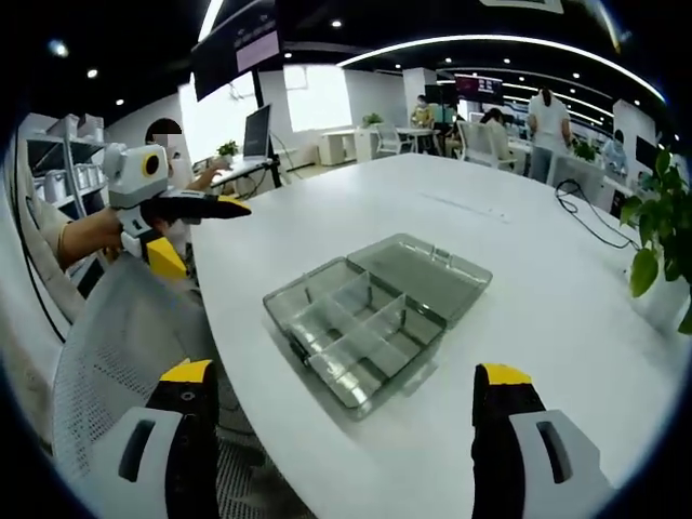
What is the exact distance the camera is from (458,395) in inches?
6.65

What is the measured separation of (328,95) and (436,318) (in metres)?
5.518

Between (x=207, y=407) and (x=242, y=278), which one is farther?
(x=242, y=278)

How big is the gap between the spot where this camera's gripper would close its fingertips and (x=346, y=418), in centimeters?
8.7

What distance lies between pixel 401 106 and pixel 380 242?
21.074 feet

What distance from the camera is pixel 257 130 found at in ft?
2.661

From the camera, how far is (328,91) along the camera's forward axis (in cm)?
407.2

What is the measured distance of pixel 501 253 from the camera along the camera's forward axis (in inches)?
13.00

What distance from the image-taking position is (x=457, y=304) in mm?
225

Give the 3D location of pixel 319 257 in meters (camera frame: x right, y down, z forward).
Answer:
(-0.046, -0.011, 0.384)

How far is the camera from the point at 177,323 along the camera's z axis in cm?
24.4

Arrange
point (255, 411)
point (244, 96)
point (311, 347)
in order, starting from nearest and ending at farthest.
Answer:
point (255, 411) → point (311, 347) → point (244, 96)

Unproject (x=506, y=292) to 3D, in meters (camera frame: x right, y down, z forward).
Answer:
(0.221, 0.039, 0.259)

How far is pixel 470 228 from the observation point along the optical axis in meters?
0.407

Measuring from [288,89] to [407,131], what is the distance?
281.6cm

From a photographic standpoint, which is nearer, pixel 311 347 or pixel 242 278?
pixel 311 347

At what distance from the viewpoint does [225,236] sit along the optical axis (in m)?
0.525

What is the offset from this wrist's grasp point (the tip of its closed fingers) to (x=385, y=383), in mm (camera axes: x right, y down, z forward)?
(25, 26, 25)

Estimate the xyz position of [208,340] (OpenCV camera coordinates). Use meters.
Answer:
(-0.203, 0.111, 0.279)

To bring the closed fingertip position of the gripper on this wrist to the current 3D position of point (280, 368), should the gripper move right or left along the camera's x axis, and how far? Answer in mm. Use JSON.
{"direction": "left", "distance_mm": 74}

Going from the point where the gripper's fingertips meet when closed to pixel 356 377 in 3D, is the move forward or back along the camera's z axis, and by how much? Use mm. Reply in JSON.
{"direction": "forward", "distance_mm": 77}

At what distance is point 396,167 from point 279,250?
2.255ft

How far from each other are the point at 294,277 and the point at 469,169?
2.897 feet

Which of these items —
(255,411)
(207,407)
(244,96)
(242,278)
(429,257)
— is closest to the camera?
(207,407)

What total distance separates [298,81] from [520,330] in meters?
5.453

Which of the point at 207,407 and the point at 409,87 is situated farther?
the point at 409,87

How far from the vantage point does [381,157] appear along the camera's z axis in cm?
351.9
